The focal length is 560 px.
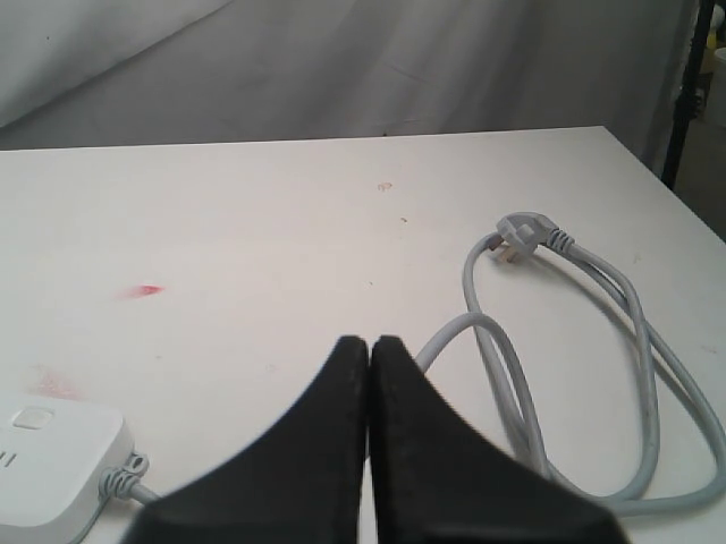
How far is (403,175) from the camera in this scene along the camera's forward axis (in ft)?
1.979

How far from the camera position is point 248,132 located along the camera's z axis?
3.138 ft

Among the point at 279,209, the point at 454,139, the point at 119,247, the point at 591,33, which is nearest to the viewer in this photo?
the point at 119,247

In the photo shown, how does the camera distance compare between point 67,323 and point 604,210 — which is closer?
point 67,323

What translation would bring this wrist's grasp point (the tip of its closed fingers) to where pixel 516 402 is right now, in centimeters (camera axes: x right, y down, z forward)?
(9.4, 6.0, 22.5)

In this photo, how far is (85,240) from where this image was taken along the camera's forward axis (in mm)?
506

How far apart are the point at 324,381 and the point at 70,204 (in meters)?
0.553

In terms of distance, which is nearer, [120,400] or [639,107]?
[120,400]

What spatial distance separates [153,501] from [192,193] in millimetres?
350

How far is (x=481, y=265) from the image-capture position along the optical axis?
0.460 metres

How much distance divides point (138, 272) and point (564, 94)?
0.772m

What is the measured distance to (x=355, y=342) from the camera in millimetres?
114

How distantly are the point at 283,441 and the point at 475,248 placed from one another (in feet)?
1.358

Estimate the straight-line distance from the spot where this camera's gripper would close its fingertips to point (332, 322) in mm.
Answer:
287

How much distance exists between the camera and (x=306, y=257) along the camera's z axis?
18.70 inches

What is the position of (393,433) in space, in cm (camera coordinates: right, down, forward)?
(0.5, 2.6, 7.9)

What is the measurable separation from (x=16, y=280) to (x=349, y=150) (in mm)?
364

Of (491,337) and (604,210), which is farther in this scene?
(604,210)

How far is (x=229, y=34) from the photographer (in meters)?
0.871

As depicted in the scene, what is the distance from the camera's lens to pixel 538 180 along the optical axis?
1.910 feet

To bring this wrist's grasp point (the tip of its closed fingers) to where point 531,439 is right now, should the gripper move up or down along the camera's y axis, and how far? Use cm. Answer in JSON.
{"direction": "down", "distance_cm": 7.2}

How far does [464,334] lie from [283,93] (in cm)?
65.2

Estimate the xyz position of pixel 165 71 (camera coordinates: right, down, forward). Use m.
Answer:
(-0.311, -0.283, 0.894)

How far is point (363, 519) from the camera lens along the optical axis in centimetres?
27.9

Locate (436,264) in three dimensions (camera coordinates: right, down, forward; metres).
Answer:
(0.062, 0.012, 0.463)

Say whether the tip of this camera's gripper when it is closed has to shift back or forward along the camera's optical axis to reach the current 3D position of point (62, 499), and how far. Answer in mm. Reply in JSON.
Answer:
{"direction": "forward", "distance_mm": 145}

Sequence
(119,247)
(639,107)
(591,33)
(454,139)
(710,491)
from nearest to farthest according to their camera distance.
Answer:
1. (710,491)
2. (119,247)
3. (454,139)
4. (591,33)
5. (639,107)
